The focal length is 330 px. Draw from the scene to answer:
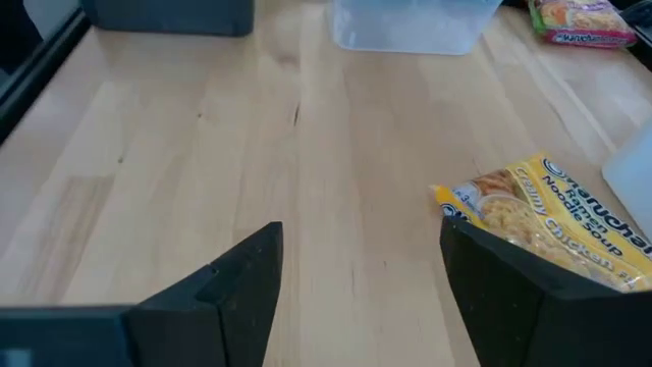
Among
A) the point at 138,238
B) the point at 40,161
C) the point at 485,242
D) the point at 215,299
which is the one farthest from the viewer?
the point at 40,161

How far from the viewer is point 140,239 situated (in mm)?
222

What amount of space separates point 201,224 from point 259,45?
0.766ft

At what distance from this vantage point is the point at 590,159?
0.32 meters

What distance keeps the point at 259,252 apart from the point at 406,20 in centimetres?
36.0

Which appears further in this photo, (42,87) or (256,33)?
(256,33)

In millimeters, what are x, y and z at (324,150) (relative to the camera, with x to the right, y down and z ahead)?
(0, -28, 290)

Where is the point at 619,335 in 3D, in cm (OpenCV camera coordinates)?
(4.3, 2.2, 4.8)

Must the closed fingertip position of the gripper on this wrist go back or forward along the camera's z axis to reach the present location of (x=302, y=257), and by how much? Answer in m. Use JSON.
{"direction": "forward", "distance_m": 0.118}

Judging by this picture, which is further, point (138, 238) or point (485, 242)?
point (138, 238)

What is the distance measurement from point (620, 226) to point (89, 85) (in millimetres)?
452

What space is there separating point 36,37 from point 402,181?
0.38 metres

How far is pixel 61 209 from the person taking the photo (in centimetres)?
22.8

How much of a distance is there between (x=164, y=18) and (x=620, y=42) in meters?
0.60

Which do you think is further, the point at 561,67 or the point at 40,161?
the point at 561,67

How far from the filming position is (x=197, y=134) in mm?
285

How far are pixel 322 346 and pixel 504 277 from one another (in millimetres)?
148

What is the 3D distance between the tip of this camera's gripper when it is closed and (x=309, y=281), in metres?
0.12

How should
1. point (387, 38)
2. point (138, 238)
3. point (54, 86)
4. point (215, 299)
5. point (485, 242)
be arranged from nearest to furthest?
point (215, 299) → point (485, 242) → point (138, 238) → point (54, 86) → point (387, 38)

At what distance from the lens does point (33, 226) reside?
0.716 feet

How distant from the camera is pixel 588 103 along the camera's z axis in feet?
1.25

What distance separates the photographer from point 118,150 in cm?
26.4

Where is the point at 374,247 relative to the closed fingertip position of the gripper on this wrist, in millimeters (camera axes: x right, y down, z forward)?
(25, 27, 129)

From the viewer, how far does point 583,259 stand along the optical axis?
0.21 metres

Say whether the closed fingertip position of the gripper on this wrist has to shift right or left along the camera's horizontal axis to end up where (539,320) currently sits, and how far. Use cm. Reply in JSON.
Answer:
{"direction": "right", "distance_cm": 3.1}

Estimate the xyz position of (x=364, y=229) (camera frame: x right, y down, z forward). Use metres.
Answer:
(0.029, 0.035, 0.246)

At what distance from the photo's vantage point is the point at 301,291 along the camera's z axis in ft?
0.70
